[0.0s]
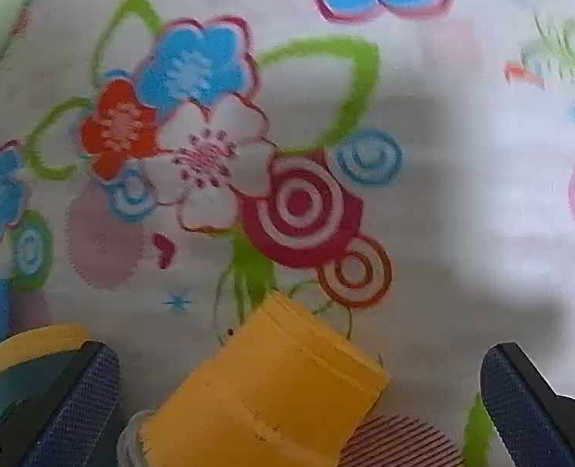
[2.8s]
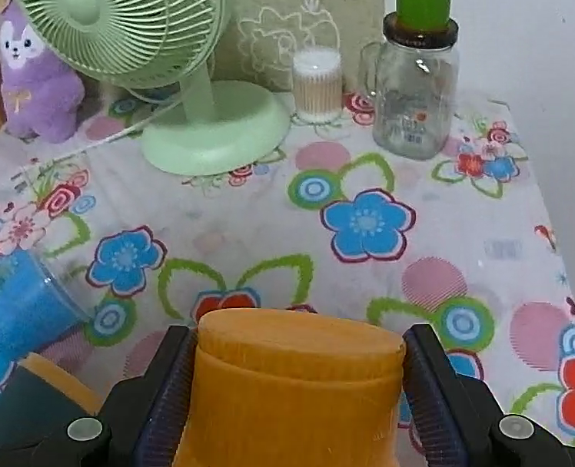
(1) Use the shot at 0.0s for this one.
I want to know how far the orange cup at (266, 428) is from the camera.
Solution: Roughly 136 millimeters from the viewpoint.
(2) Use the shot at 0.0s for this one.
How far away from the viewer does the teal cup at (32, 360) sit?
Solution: Depth: 189 millimeters.
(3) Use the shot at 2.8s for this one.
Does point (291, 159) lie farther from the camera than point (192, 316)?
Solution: Yes.
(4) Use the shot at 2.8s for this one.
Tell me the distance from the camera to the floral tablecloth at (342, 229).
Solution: The depth is 421 millimeters.
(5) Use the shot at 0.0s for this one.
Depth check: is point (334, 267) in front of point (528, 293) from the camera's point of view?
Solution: No.
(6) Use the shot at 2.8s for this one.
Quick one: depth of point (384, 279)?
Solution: It's about 379 millimeters away.
